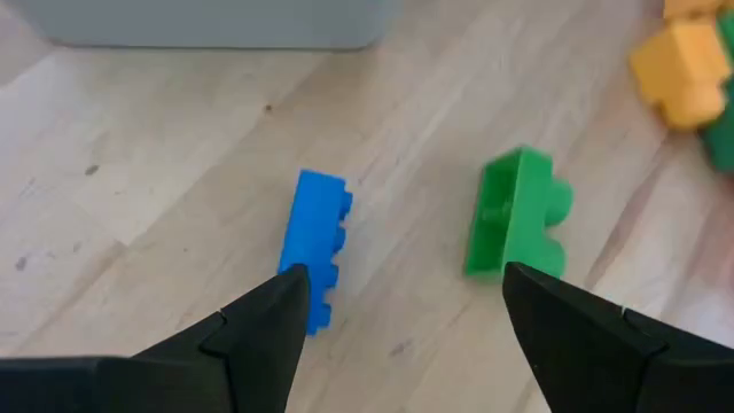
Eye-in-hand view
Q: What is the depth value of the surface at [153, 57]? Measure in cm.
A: Around 18.3 centimeters.
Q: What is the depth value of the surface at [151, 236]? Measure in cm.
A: Around 16.7 centimeters.
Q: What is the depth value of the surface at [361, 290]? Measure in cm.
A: Around 18.0 centimeters.
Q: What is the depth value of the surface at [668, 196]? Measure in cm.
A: Around 22.8 centimeters.
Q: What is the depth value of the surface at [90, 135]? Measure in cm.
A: Around 17.0 centimeters.
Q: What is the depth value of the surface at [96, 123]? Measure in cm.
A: Around 17.2 centimeters.
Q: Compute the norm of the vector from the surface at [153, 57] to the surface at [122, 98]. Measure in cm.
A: Around 2.6 centimeters.
